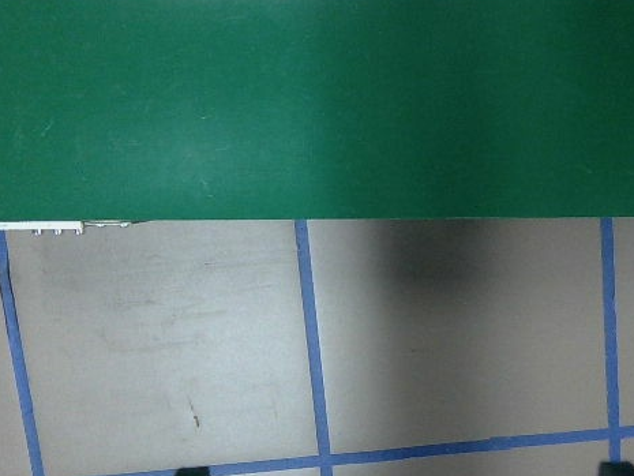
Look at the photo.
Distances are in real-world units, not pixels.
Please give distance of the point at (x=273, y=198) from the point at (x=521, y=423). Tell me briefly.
Roughly 0.279 m in a straight line.
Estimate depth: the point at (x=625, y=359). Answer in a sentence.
The point at (x=625, y=359) sits about 0.503 m away.
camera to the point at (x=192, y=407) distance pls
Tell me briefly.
Close to 0.524 m.
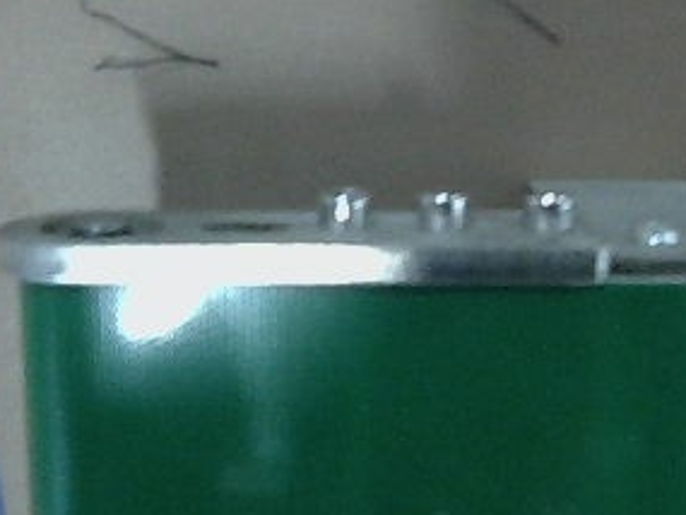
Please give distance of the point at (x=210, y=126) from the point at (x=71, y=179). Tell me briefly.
Roughly 0.029 m in a straight line.
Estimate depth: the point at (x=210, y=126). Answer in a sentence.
The point at (x=210, y=126) sits about 0.217 m away.
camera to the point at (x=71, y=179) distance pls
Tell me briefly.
Close to 0.220 m.
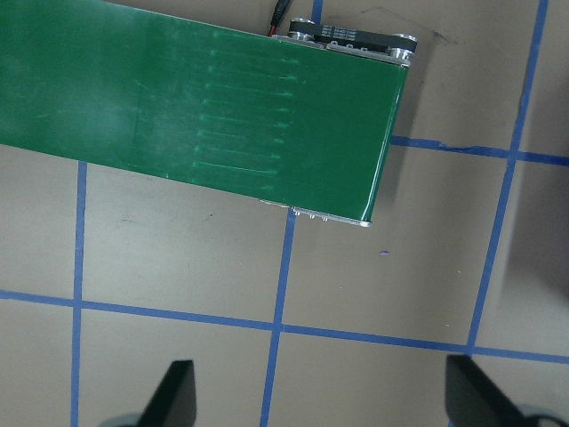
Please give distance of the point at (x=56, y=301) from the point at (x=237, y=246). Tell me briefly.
Roughly 0.235 m in a straight line.
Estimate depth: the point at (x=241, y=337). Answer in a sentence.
The point at (x=241, y=337) sits about 0.516 m away.
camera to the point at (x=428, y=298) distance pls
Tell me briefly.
Close to 0.505 m.
